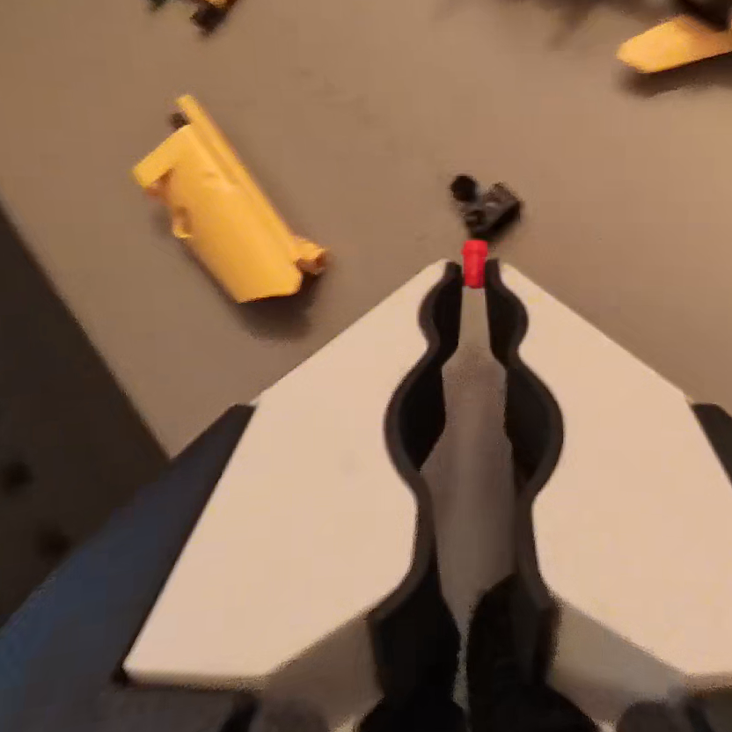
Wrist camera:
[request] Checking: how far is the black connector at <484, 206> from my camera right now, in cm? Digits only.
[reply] 17.4
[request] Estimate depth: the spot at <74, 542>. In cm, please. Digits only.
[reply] 18.7
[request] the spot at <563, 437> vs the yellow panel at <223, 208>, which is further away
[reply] yellow panel at <223, 208>
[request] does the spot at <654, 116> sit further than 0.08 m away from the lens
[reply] yes
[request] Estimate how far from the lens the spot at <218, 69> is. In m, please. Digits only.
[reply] 0.226
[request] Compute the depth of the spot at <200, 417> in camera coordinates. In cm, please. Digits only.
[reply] 20.3
